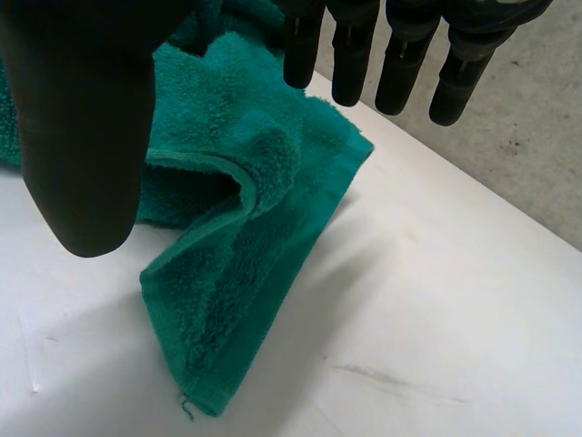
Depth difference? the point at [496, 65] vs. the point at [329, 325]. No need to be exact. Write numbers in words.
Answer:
Thirty-four centimetres
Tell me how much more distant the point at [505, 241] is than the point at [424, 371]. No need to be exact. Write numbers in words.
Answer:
Twenty-two centimetres
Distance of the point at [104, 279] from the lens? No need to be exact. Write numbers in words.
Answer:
Sixteen centimetres
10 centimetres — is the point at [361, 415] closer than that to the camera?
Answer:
No
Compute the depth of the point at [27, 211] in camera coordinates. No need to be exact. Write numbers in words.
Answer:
Seventeen centimetres
